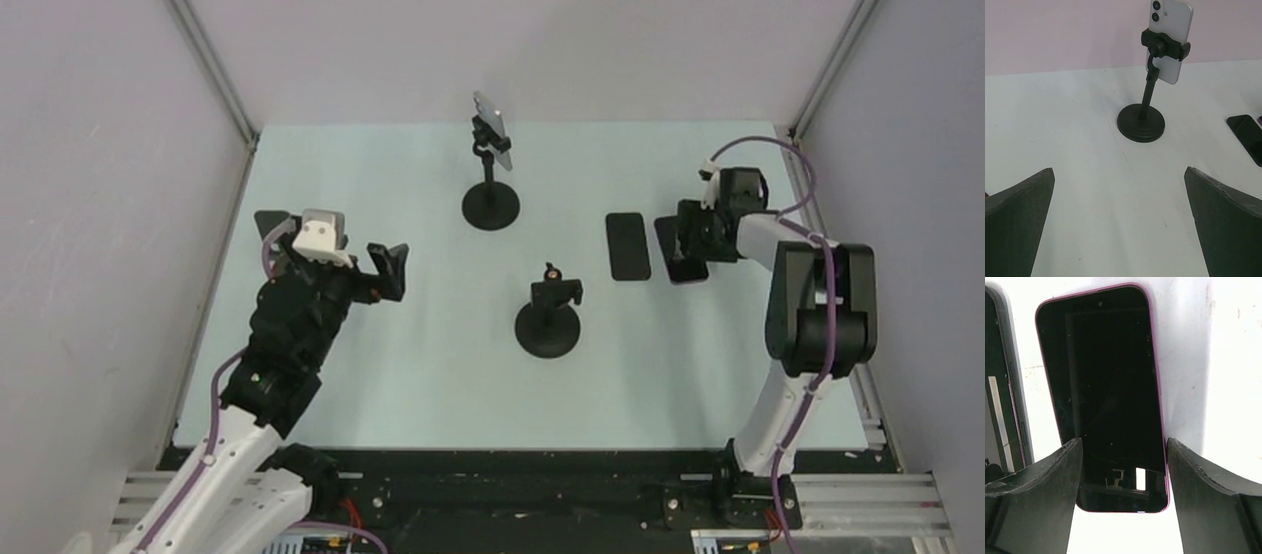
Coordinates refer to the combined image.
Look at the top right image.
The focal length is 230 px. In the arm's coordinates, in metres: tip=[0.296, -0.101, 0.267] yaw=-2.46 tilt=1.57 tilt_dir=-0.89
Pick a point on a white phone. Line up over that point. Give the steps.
White phone: at (1175, 22)
Going straight down, the gripper lands at: (1105, 257)
Error right in the picture: about 0.088 m
Error up in the picture: about 0.279 m
Picture right, in the arm's axes = (cos(yaw), sin(yaw)) = (cos(-2.46), sin(-2.46)) = (-0.777, -0.630)
Picture up, in the arm's axes = (-sin(yaw), cos(yaw)) = (0.630, -0.777)
Move = error right * picture right + error up * picture up = 0.088 * (-0.777, -0.630) + 0.279 * (0.630, -0.777) = (0.107, -0.272) m
Target = tip + move = (0.296, -0.101) + (0.107, -0.272) = (0.403, -0.373) m
Length of the move = sqrt(0.107^2 + (-0.272)^2) = 0.292 m
Lined up to begin with (within 0.02 m)? 0.292 >= 0.02, so no
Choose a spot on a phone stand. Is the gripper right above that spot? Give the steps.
Phone stand: at (1141, 120)
Going straight down, the gripper lands at: (1105, 257)
Error right in the picture: about 0.072 m
Error up in the picture: about 0.280 m
Picture right, in the arm's axes = (cos(yaw), sin(yaw)) = (cos(-2.46), sin(-2.46)) = (-0.777, -0.630)
Picture up, in the arm's axes = (-sin(yaw), cos(yaw)) = (0.630, -0.777)
Move = error right * picture right + error up * picture up = 0.072 * (-0.777, -0.630) + 0.280 * (0.630, -0.777) = (0.120, -0.263) m
Target = tip + move = (0.296, -0.101) + (0.120, -0.263) = (0.416, -0.364) m
Length of the move = sqrt(0.120^2 + (-0.263)^2) = 0.289 m
Lined up (within 0.02 m)? 0.289 >= 0.02, so no
